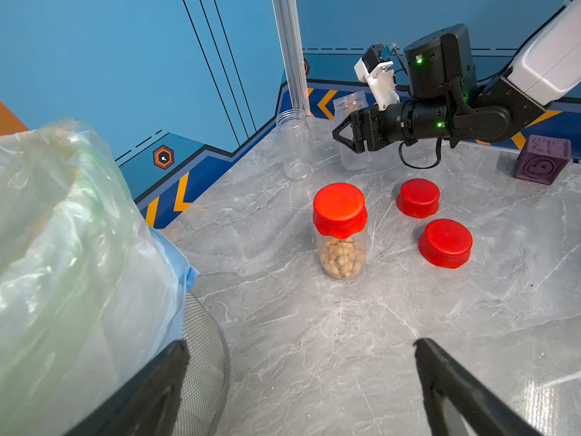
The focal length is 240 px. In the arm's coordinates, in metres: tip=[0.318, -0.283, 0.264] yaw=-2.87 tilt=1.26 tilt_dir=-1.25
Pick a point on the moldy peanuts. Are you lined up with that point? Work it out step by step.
Moldy peanuts: pixel (342, 256)
Going straight down, the gripper lands at: (340, 431)
Gap right in the picture ≈ 0.025 m
Gap up in the picture ≈ 0.169 m
Picture right, in the arm's axes = (cos(yaw), sin(yaw)) = (cos(-2.87), sin(-2.87)) = (-0.963, -0.268)
Picture up, in the arm's axes = (-sin(yaw), cos(yaw)) = (0.268, -0.963)
Move = gap right · picture right + gap up · picture up = 0.025 · (-0.963, -0.268) + 0.169 · (0.268, -0.963) = (0.021, -0.169) m
Target = tip + move = (0.318, -0.283) + (0.021, -0.169) = (0.339, -0.452) m
Distance to move = √(0.021² + (-0.169)²) = 0.170 m
Lined up (within 0.02 m)? 0.170 ≥ 0.02, so no
